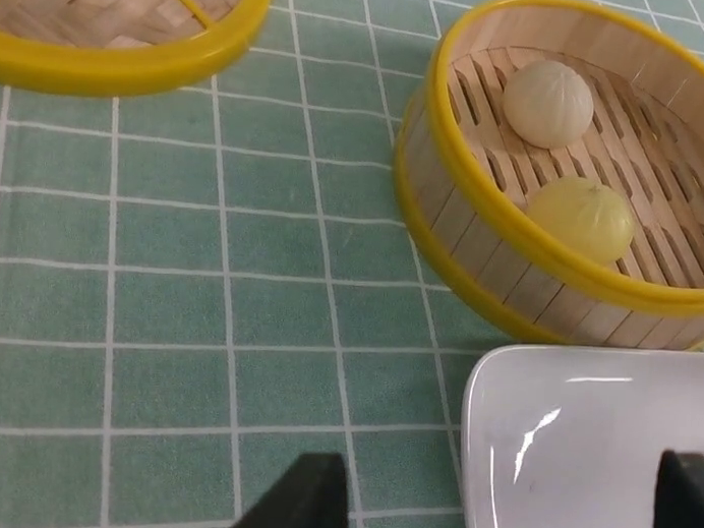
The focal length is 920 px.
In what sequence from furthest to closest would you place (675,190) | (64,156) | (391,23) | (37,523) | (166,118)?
1. (391,23)
2. (675,190)
3. (166,118)
4. (64,156)
5. (37,523)

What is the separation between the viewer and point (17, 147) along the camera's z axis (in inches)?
17.63

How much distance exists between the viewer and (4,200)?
0.428 metres

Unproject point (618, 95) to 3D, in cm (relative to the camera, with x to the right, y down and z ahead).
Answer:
(17.0, -10.9, 57.4)

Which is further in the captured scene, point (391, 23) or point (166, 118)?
point (391, 23)

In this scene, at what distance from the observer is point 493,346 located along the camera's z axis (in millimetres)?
455

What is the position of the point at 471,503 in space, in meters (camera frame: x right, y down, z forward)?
(0.049, 0.099, 0.376)

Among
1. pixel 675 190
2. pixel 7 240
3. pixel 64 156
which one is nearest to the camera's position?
pixel 7 240

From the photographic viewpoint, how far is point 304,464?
0.357 feet

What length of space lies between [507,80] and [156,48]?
0.201 meters

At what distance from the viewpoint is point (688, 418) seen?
45.6 cm

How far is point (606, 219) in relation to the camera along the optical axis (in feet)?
1.450

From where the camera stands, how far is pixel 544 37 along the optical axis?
1.859 feet

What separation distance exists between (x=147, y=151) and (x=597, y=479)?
0.885 feet

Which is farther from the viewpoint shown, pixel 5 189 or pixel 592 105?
pixel 592 105

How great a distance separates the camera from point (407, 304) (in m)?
0.456

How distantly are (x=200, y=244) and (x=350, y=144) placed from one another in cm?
11.3

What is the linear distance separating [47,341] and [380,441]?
14.4cm

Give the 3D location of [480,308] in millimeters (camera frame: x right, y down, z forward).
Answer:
(65, 23, 462)

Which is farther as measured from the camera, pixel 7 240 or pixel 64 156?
pixel 64 156

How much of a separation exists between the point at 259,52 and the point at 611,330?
255mm

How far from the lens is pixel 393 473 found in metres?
0.399

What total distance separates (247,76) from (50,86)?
0.339ft
